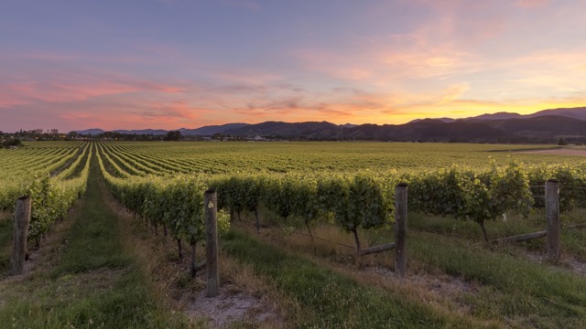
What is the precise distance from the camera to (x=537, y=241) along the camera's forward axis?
8875 millimetres

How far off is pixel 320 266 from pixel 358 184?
284cm

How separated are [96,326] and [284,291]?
289 cm

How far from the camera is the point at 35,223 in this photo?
31.7 feet

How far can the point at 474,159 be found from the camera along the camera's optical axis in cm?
6053

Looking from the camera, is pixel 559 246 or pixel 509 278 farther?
pixel 559 246

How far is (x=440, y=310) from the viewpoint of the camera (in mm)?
4660

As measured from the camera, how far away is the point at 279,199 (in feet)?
40.1

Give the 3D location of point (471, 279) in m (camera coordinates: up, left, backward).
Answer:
(-2.37, -3.67, -6.52)

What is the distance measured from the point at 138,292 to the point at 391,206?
19.9 feet

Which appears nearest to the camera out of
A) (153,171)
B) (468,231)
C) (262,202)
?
(468,231)

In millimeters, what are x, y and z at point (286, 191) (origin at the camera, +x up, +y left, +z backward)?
(-1016, 258, -11898)

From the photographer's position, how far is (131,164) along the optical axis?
194 feet

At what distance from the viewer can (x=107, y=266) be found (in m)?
8.01

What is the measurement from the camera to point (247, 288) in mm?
6031

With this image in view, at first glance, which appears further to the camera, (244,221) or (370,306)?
(244,221)

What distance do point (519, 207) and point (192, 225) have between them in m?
9.37

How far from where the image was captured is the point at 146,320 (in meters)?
4.61

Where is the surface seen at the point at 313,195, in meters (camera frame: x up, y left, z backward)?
(-1.00, -0.67, -10.31)

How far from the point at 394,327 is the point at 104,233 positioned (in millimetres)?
11306

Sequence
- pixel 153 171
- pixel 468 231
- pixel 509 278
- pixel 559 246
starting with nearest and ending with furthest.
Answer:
1. pixel 509 278
2. pixel 559 246
3. pixel 468 231
4. pixel 153 171

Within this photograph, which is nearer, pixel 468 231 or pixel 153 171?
pixel 468 231

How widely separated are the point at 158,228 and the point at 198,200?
8839 millimetres
